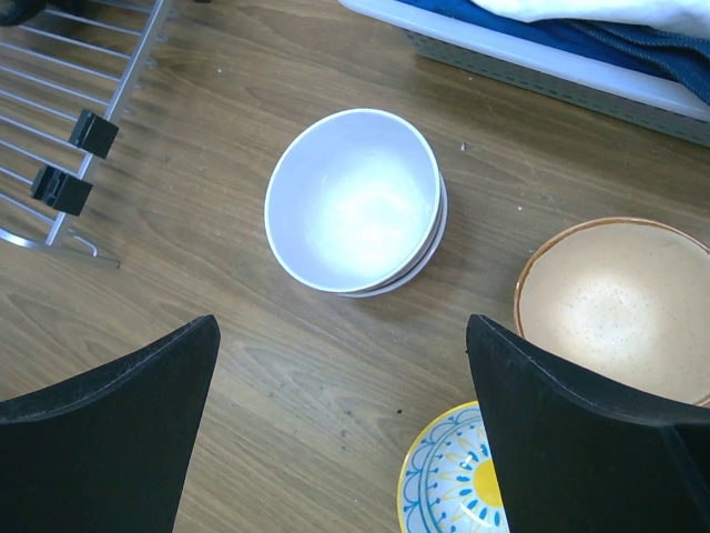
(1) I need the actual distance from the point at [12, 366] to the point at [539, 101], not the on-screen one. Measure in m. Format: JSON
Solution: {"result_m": 0.554}
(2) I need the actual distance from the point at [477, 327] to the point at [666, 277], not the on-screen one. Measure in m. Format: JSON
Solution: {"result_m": 0.195}
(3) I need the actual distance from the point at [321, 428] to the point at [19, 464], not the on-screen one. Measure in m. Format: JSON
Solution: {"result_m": 0.295}
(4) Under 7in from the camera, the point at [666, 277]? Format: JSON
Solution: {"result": false}
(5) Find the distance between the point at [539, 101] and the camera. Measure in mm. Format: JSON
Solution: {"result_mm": 328}
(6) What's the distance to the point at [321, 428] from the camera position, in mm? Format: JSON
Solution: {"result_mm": 341}
